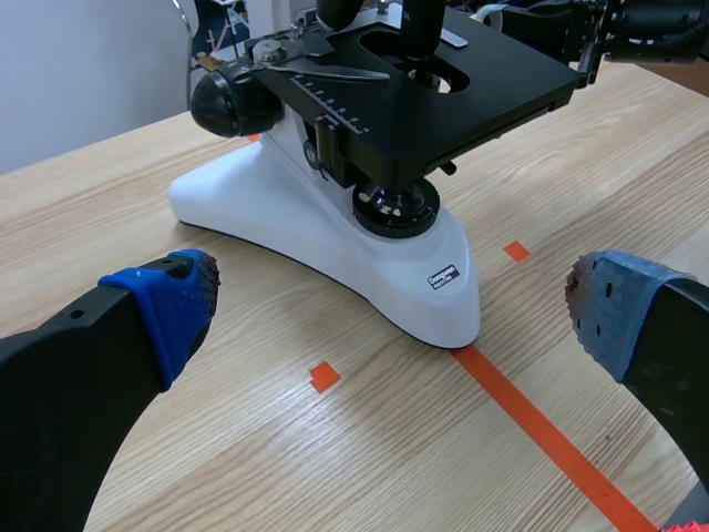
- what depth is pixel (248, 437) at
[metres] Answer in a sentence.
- Seen from the camera, pixel (248, 437) lies at a depth of 0.295 m.
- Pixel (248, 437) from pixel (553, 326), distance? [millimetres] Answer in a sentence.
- The vector from pixel (248, 437) to pixel (553, 326) has a length of 250 mm.
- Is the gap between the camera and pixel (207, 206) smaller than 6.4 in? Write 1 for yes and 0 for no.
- 0
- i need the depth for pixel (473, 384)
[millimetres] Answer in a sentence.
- From the viewpoint of this photo, pixel (473, 384) is 322 mm away.
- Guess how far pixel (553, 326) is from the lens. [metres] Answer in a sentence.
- Relative to the camera, pixel (553, 326) sits at a depth of 0.354 m.
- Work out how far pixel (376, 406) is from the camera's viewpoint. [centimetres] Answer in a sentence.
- The depth of pixel (376, 406) is 31.0 cm.
